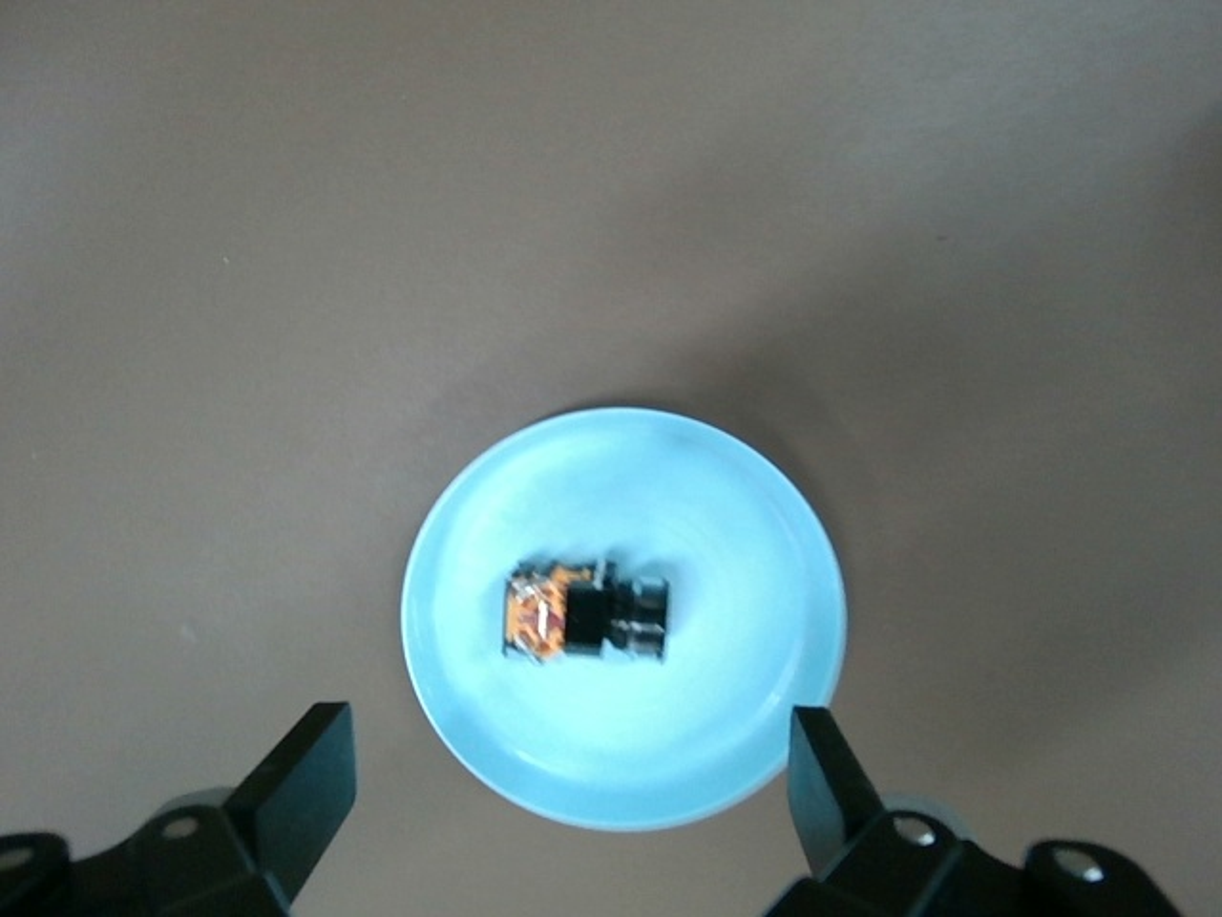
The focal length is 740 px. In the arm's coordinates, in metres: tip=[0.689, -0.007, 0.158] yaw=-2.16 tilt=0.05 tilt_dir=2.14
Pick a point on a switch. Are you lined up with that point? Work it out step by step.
Switch: at (583, 612)
Spot straight below the gripper: (598, 573)
Gap right in the picture ~ -0.007 m
Gap up in the picture ~ -0.014 m
Picture right, in the arm's axes = (cos(yaw), sin(yaw)) = (cos(-2.16), sin(-2.16)) = (-0.556, -0.831)
Picture up, in the arm's axes = (-sin(yaw), cos(yaw)) = (0.831, -0.556)
Move = gap right * picture right + gap up * picture up = -0.007 * (-0.556, -0.831) + (-0.014) * (0.831, -0.556) = (-0.008, 0.014) m
New position = tip + move = (0.689, -0.007) + (-0.008, 0.014) = (0.681, 0.007) m
Distance to move = sqrt((-0.008)**2 + 0.014**2) = 0.016 m
Lined up (within 0.02 m)? 0.016 < 0.02, so yes
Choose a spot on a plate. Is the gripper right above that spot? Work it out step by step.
Plate: at (631, 747)
Spot straight below the gripper: (598, 573)
Gap right in the picture ~ 0.011 m
Gap up in the picture ~ -0.087 m
Picture right, in the arm's axes = (cos(yaw), sin(yaw)) = (cos(-2.16), sin(-2.16)) = (-0.556, -0.831)
Picture up, in the arm's axes = (-sin(yaw), cos(yaw)) = (0.831, -0.556)
Move = gap right * picture right + gap up * picture up = 0.011 * (-0.556, -0.831) + (-0.087) * (0.831, -0.556) = (-0.078, 0.039) m
New position = tip + move = (0.689, -0.007) + (-0.078, 0.039) = (0.611, 0.032) m
Distance to move = sqrt((-0.078)**2 + 0.039**2) = 0.087 m
Lined up (within 0.02 m)? 0.087 >= 0.02, so no
